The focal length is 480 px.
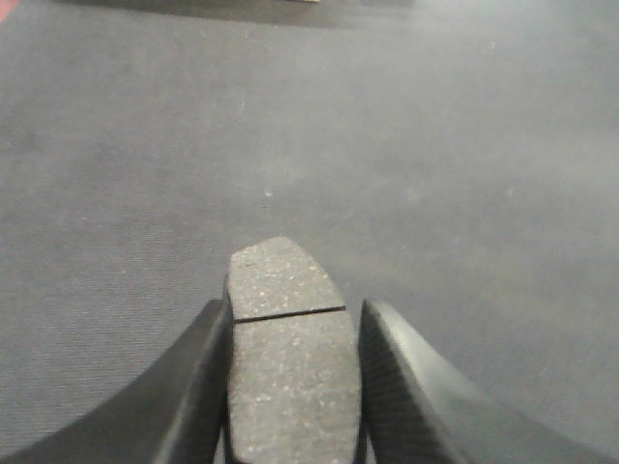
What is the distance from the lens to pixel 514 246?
477mm

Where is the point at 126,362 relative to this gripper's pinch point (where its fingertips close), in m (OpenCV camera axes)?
(-0.122, 0.078, 0.219)

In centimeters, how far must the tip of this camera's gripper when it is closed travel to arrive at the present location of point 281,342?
0.8

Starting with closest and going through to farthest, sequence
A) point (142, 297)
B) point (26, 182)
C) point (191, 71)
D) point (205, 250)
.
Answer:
point (142, 297) → point (205, 250) → point (26, 182) → point (191, 71)

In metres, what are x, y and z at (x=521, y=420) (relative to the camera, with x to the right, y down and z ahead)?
(0.033, 0.031, 0.071)

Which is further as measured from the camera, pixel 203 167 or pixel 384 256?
pixel 203 167

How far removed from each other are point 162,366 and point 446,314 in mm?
357

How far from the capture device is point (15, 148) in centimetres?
48.9

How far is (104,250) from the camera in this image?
40.9 centimetres

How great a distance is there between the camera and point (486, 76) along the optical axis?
75.3 cm

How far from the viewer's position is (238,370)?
0.12 meters

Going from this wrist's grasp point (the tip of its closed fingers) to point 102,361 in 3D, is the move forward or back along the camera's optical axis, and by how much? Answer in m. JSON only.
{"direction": "forward", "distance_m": 0.219}

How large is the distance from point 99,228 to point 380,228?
0.26m

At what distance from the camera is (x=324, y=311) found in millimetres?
124

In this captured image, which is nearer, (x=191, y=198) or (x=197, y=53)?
(x=191, y=198)

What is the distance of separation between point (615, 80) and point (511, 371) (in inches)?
26.03

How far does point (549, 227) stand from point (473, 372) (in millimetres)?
215

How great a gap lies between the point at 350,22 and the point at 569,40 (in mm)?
427

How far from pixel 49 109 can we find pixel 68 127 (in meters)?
0.04

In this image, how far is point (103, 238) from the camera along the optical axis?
1.375 feet

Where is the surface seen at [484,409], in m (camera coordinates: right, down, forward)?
(0.028, 0.030, 0.073)

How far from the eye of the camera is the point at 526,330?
1.324 feet

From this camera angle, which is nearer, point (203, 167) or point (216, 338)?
point (216, 338)

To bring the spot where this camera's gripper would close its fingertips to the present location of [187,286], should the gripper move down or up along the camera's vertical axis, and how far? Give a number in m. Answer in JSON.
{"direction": "down", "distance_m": 0.032}

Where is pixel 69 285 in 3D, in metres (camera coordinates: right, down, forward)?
(-0.181, 0.059, 0.380)

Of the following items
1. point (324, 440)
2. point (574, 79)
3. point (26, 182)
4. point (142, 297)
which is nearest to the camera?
point (324, 440)

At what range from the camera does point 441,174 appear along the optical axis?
0.55 m
